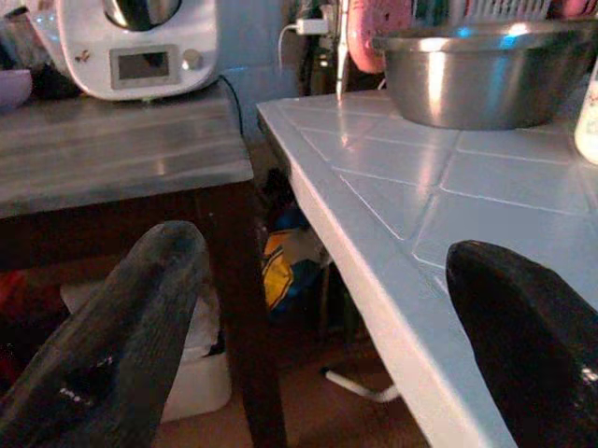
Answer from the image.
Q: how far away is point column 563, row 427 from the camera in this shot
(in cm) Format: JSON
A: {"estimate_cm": 6.0}
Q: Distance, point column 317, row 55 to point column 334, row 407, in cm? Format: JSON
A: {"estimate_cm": 77.7}
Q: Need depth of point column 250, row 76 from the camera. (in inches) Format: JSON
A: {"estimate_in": 34.7}
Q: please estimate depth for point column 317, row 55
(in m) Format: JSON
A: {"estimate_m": 0.752}
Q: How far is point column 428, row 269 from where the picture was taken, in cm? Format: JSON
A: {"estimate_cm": 20.5}
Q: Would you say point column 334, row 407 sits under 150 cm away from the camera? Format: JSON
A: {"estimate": true}
